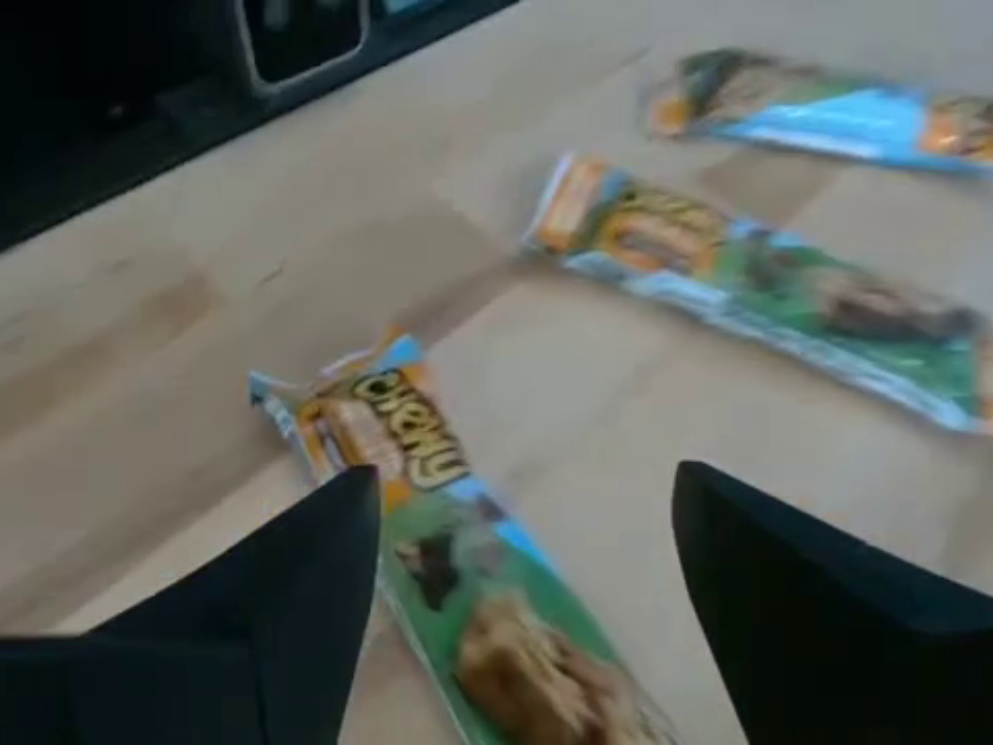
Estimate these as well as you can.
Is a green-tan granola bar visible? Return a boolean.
True
